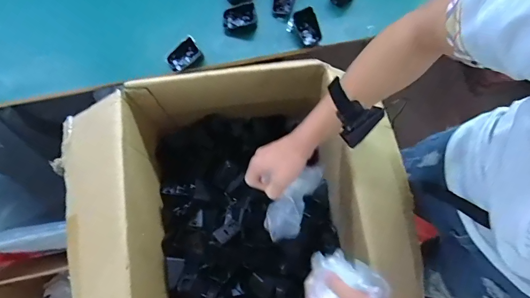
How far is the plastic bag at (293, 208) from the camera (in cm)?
58.4
